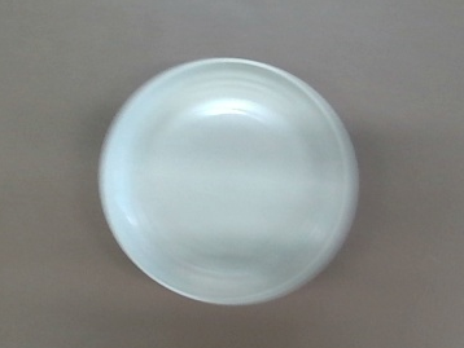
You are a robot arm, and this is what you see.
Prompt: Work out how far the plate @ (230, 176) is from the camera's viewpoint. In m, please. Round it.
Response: Roughly 0.41m

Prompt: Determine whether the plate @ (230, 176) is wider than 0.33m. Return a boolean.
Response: False

